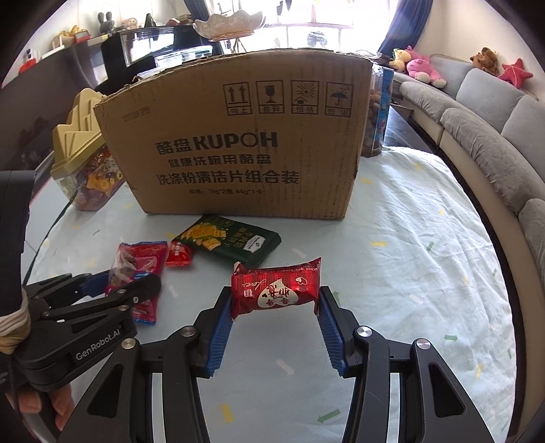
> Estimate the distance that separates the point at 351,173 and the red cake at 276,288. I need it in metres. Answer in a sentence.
Taking depth into account, the point at 351,173 and the red cake at 276,288 are 0.11 meters apart.
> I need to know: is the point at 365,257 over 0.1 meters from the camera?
Yes
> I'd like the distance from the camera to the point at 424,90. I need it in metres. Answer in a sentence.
The estimated depth of the point at 424,90 from the camera is 0.86 meters.
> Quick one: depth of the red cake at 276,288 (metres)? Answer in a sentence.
From where the picture was taken, the red cake at 276,288 is about 0.10 meters away.
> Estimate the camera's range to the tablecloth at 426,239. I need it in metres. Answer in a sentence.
The distance between the lens and the tablecloth at 426,239 is 0.18 meters.
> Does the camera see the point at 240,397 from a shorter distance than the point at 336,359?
No
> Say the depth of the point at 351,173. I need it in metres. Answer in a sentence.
The point at 351,173 is at a depth of 0.15 meters.
